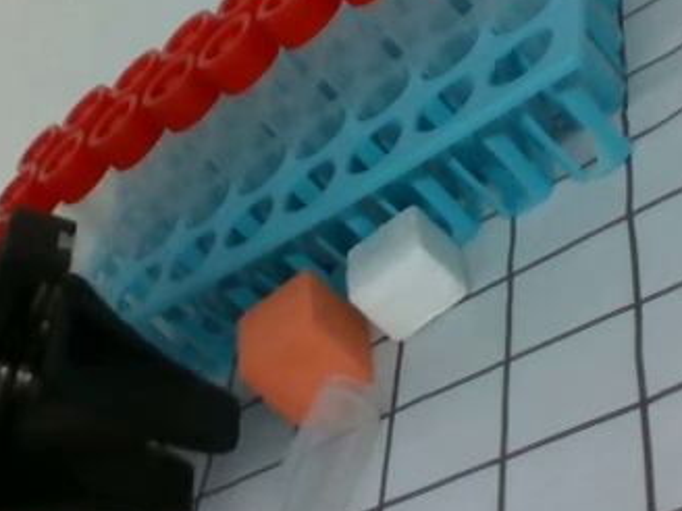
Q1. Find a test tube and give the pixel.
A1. 306,505

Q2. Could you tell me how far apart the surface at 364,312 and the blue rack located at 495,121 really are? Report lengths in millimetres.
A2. 79 millimetres

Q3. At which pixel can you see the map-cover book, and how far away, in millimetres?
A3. Not found

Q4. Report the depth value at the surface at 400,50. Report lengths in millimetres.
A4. 438 millimetres

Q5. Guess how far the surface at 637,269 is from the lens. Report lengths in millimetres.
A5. 380 millimetres

